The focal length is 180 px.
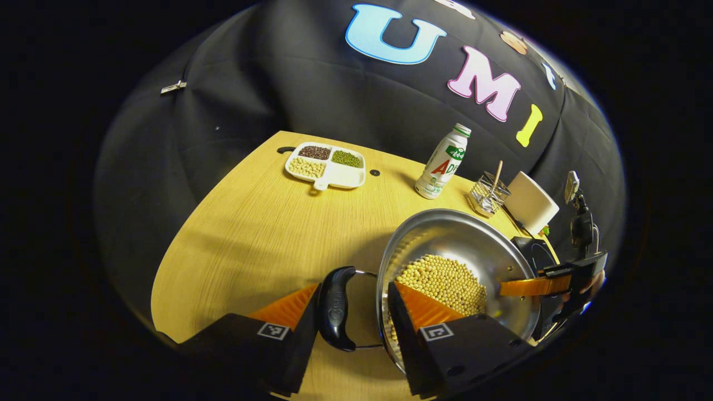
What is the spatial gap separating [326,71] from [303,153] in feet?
1.09

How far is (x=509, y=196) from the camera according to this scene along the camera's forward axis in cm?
49.4

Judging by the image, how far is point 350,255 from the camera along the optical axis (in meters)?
0.22

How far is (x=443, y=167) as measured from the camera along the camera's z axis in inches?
13.25

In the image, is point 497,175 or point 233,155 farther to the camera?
point 233,155

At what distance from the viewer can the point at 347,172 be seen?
34.5 centimetres

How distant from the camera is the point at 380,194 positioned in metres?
0.35

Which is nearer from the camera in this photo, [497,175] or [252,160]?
[252,160]

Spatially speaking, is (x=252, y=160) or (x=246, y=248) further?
(x=252, y=160)

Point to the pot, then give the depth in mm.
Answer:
(457, 262), 237 mm

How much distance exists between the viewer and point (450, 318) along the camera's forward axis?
0.240 ft

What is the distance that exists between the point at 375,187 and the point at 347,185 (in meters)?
0.07

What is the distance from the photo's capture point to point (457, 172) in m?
0.68

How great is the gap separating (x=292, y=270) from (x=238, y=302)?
7.8cm

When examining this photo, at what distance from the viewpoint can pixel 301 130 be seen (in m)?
0.50

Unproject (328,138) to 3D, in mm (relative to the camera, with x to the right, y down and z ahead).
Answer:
(-89, -244, 541)

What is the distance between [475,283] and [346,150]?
0.42 m

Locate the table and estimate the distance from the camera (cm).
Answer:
(250, 234), 19.4 cm

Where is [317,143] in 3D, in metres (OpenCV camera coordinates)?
(-0.095, -0.168, 0.404)
